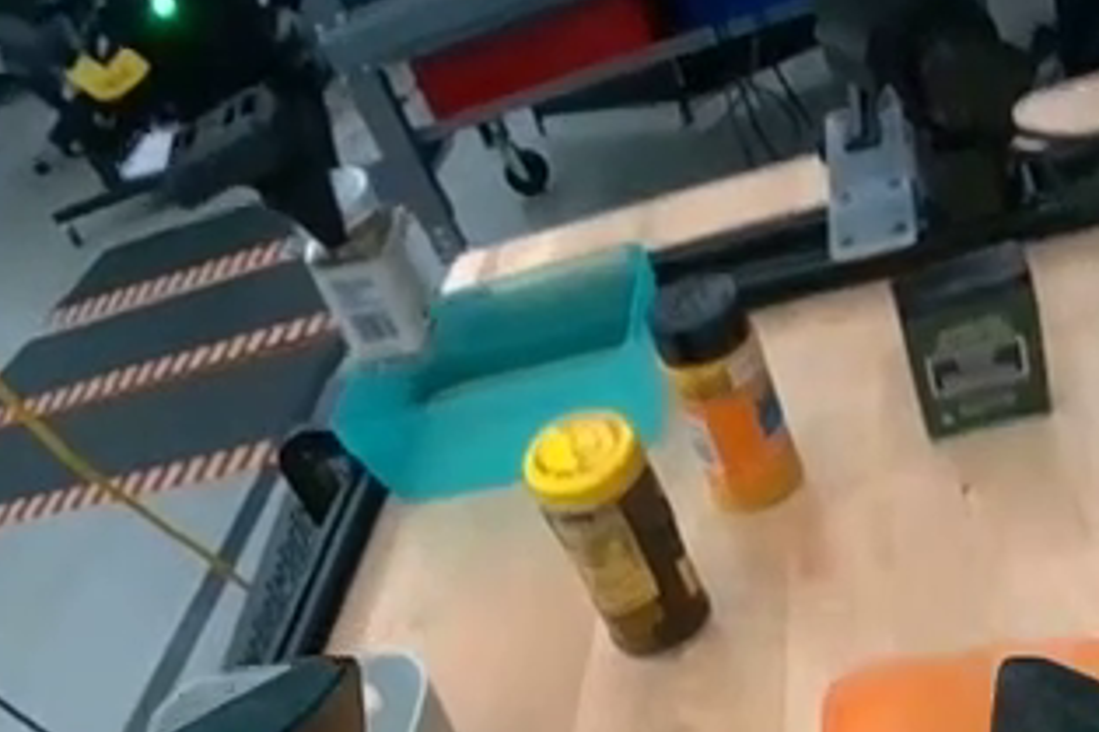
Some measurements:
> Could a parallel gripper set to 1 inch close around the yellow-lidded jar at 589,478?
No
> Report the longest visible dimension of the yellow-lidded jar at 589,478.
4.6 inches
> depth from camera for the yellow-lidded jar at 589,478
17.8 inches
